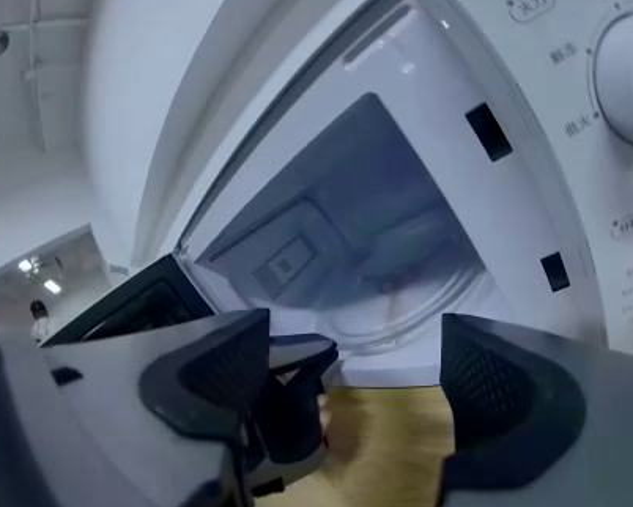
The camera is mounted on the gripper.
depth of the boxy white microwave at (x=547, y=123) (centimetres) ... 3.8
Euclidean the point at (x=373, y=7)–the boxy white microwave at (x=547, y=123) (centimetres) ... 8.1
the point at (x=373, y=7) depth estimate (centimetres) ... 6.2
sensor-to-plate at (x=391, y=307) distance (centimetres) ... 27.6
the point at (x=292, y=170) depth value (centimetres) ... 13.9
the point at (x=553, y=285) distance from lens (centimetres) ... 8.6
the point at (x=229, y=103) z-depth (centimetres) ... 72.9
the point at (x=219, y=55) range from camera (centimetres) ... 56.5
